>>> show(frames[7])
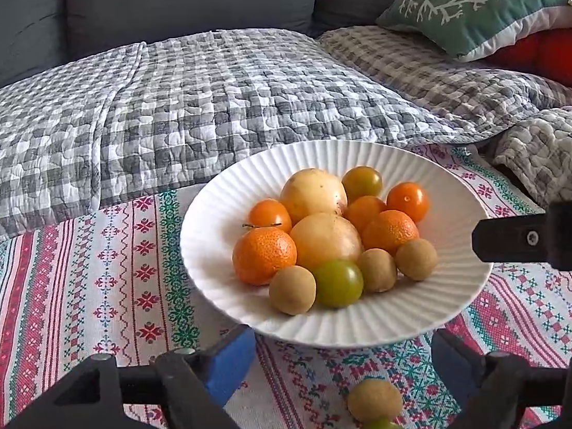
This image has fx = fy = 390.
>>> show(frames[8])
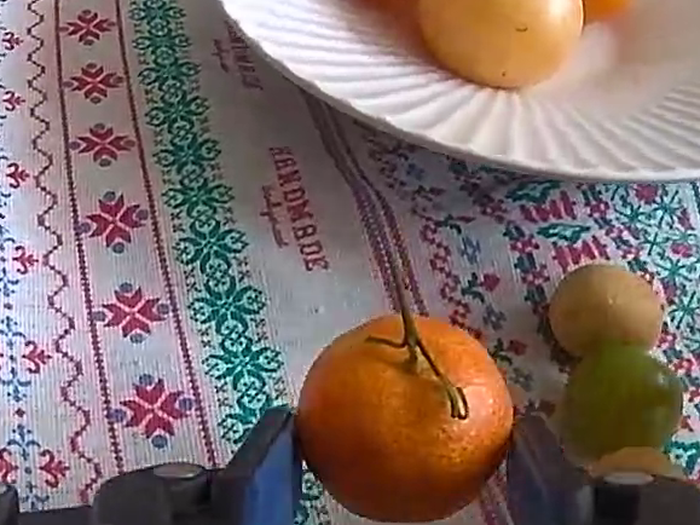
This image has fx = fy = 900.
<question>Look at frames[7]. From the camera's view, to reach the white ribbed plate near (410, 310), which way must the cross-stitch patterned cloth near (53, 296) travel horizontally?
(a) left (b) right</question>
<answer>(b) right</answer>
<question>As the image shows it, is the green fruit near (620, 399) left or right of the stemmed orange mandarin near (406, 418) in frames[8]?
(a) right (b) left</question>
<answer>(a) right</answer>
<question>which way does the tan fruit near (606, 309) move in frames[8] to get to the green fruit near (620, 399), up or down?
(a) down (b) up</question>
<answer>(a) down</answer>
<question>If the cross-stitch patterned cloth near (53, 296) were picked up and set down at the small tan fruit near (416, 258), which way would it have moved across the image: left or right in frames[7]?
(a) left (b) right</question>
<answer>(b) right</answer>
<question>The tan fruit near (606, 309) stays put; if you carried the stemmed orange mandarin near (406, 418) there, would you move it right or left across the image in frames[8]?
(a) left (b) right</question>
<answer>(b) right</answer>
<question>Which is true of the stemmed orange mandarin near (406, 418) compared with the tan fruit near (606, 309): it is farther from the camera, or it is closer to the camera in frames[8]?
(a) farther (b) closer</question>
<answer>(b) closer</answer>
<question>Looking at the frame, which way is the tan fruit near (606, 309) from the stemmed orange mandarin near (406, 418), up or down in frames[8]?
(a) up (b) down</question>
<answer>(a) up</answer>
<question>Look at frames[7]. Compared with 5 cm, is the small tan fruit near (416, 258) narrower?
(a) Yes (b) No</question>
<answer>(a) Yes</answer>
